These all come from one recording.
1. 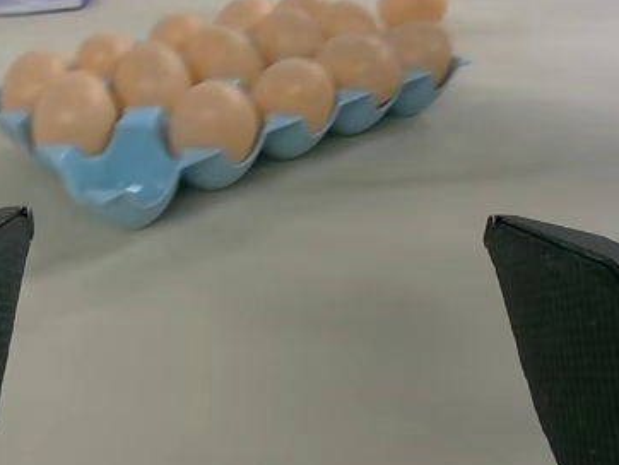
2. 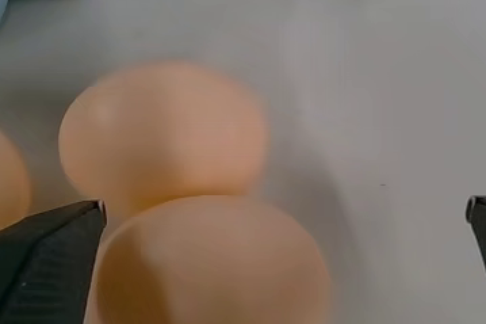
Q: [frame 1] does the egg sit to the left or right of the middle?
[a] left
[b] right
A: [a]
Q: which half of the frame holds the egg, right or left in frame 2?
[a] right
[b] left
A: [b]
